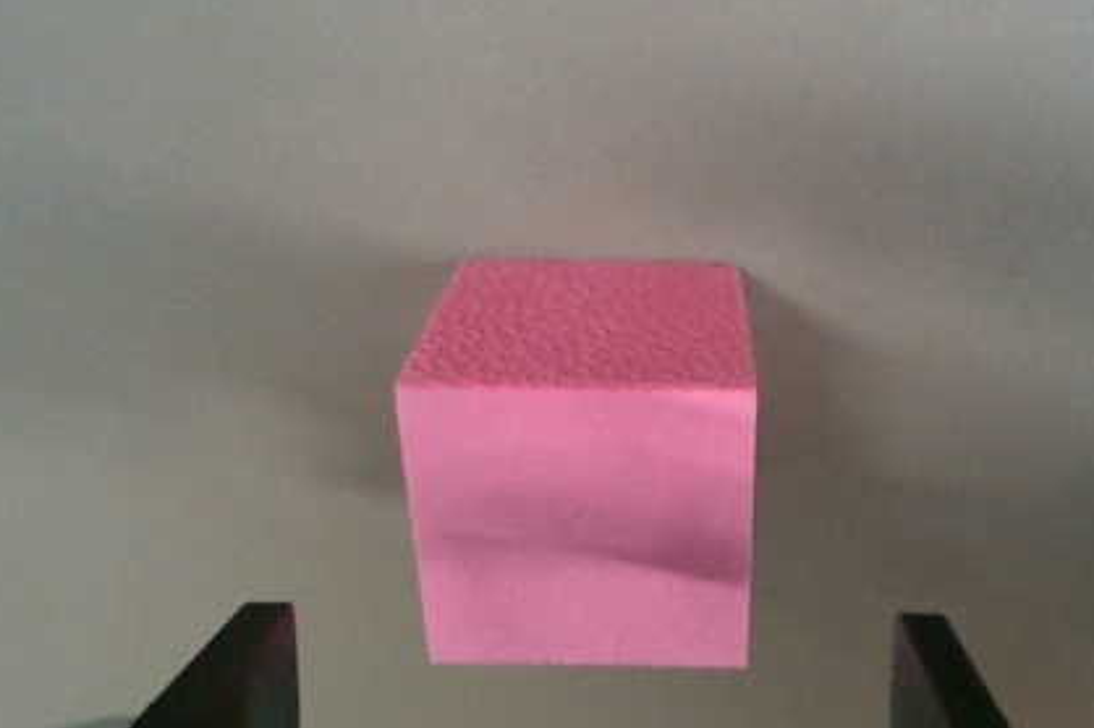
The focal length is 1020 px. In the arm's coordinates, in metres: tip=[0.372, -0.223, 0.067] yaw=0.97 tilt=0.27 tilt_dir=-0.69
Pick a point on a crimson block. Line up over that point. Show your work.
Crimson block: pixel (579, 464)
Going straight down, the gripper lands at: (604, 593)
Gap right in the image ≈ -0.003 m
Gap up in the image ≈ 0.026 m
Image right, in the arm's axes = (cos(yaw), sin(yaw)) = (cos(0.97), sin(0.97)) = (0.565, 0.825)
Image up, in the arm's axes = (-sin(yaw), cos(yaw)) = (-0.825, 0.565)
Move = gap right × image right + gap up × image up = -0.003 × (0.565, 0.825) + 0.026 × (-0.825, 0.565) = (-0.023, 0.012) m
Goal = tip + move = (0.372, -0.223) + (-0.023, 0.012) = (0.349, -0.211) m
Distance to move = √((-0.023)² + 0.012²) = 0.026 m
Lined up to begin with (within 0.02 m)? 0.026 ≥ 0.02, so no
